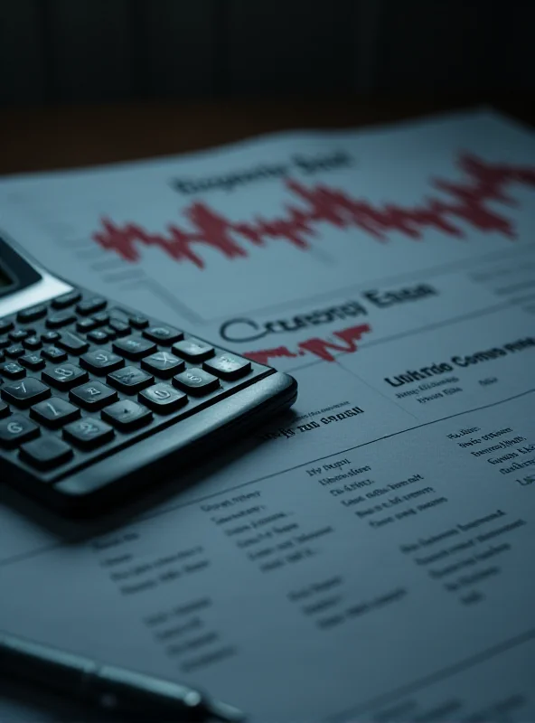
<question>Say the depth of the calculator button near (46,452).</question>
<answer>359 mm.</answer>
<question>Compare point (406,593) with point (325,341): which one is closer to the camera?</question>
<answer>That's point (406,593).</answer>
<question>What distance separates point (299,527) from the camera?</question>
<answer>Roughly 355 mm from the viewpoint.</answer>
<question>At what distance from the camera does point (370,470) appear?</question>
<answer>That's 378 mm.</answer>
<question>Estimate, in the real 3D scene, the distance from point (370,470) to the calculator button near (46,452).</question>
<answer>Around 90 mm.</answer>
<question>Point (299,527) and point (325,341): distance?</question>
<answer>Straight line: 109 mm.</answer>
